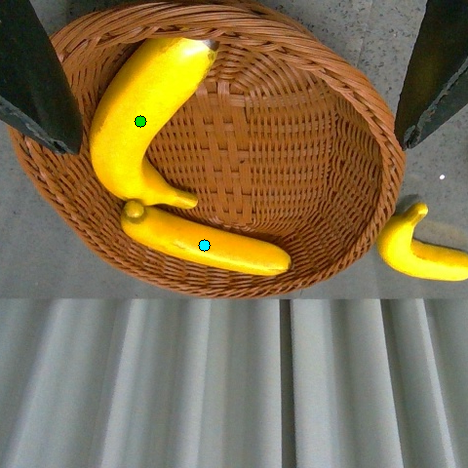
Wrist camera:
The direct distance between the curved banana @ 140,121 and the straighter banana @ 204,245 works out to 16.6cm.
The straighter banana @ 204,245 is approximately 3.8cm in width.
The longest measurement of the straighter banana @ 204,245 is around 17.5cm.
